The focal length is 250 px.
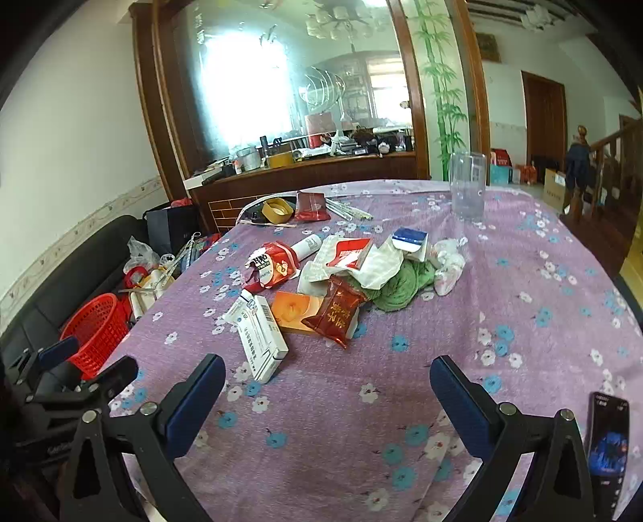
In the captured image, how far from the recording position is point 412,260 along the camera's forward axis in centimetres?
28.3

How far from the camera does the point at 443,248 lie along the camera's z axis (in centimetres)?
32.5

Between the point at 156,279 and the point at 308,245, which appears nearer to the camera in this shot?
the point at 308,245

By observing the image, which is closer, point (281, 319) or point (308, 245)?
point (281, 319)

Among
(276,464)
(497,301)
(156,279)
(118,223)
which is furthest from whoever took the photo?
(118,223)

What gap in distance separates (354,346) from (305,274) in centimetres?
11.7

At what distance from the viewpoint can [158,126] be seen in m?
1.048

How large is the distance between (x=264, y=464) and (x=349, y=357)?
142 millimetres

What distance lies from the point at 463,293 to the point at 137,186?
1.861 m

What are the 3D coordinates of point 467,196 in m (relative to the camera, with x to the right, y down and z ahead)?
(0.301, -0.186, 0.439)

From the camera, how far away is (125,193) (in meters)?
1.151

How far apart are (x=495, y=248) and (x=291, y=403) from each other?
0.416 meters

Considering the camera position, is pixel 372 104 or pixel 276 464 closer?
pixel 276 464

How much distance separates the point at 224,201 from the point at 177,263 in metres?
0.395

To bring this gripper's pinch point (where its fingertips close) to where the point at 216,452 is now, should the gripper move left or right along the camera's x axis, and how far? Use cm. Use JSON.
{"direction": "left", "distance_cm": 10.7}

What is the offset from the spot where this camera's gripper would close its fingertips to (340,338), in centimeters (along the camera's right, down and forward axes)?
(1.4, 1.8, 11.3)

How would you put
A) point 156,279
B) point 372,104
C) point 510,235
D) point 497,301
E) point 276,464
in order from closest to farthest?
point 276,464 → point 497,301 → point 510,235 → point 372,104 → point 156,279

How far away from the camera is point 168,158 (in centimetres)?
119.6

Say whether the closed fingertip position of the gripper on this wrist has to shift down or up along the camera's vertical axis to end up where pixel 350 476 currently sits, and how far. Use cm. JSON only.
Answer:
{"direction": "down", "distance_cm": 11.9}

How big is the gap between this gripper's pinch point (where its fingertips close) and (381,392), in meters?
0.122

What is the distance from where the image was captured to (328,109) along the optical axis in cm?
89.2

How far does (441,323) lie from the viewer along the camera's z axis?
0.877 ft

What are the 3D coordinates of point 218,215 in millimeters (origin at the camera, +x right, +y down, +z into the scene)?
(-586, -377, 1235)

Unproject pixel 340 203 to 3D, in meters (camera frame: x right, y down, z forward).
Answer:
(0.040, -0.218, 0.645)

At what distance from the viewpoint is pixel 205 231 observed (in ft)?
4.401

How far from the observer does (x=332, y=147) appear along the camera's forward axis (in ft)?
2.848

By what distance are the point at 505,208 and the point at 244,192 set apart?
41.23 inches
